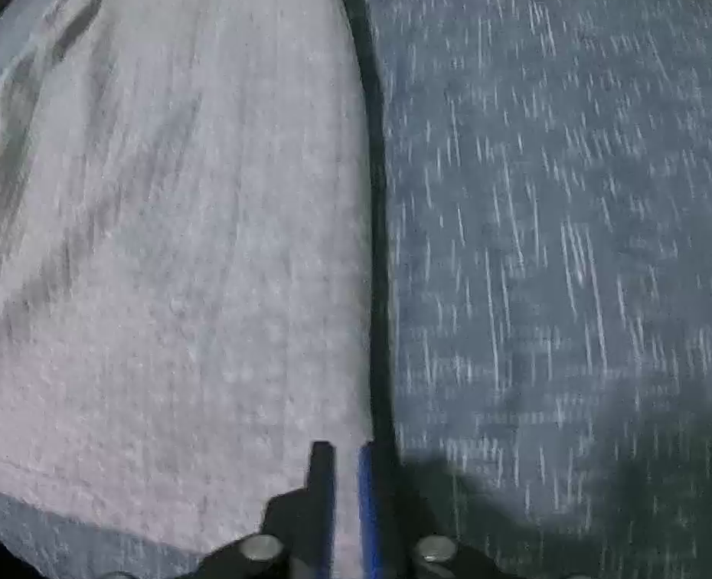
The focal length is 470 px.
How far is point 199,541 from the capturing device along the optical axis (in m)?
0.160

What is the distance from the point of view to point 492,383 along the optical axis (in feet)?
0.467

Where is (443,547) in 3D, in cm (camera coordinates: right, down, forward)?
(1.6, 4.6, 7.4)

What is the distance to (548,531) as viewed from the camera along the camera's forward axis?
0.384 ft

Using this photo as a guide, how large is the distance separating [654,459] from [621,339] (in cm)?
3.9

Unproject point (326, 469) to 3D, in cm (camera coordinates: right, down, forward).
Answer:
(-0.7, 4.2, 10.5)

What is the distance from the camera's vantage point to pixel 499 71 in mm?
196

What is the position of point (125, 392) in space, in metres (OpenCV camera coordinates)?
(-0.110, 0.047, 0.203)

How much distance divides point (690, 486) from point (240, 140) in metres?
0.245

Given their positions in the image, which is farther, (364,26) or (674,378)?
(364,26)

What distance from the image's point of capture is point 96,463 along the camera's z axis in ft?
0.645

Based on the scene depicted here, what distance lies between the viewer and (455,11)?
0.227 m

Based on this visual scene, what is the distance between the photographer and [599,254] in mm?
144

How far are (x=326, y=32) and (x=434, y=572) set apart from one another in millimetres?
254

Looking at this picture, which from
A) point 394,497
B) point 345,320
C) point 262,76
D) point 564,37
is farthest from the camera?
point 262,76

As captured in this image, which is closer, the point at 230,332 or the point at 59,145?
the point at 230,332

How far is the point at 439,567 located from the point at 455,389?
0.266 ft

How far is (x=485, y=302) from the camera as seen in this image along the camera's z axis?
0.508 ft

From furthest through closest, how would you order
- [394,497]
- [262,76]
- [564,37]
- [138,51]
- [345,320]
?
[138,51] → [262,76] → [564,37] → [345,320] → [394,497]

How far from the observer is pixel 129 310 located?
0.220 metres

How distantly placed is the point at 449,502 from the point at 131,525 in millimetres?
145

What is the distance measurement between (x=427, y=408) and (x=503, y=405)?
2.5 centimetres

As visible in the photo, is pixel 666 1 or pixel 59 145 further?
pixel 59 145
